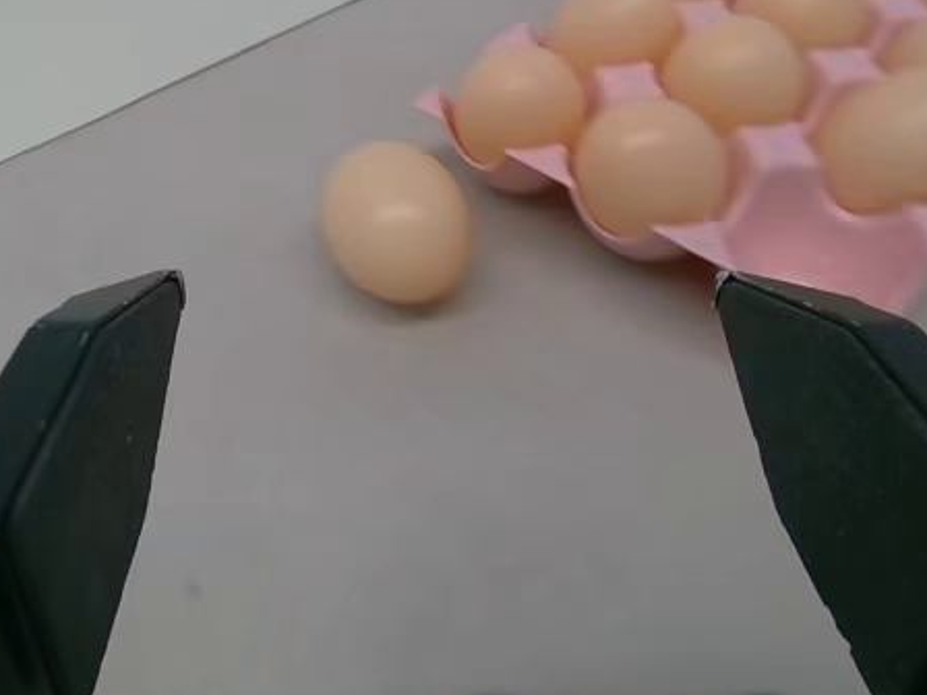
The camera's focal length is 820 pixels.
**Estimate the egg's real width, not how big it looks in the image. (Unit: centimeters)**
3.9 centimetres

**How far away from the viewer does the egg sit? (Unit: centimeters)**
20.1 centimetres

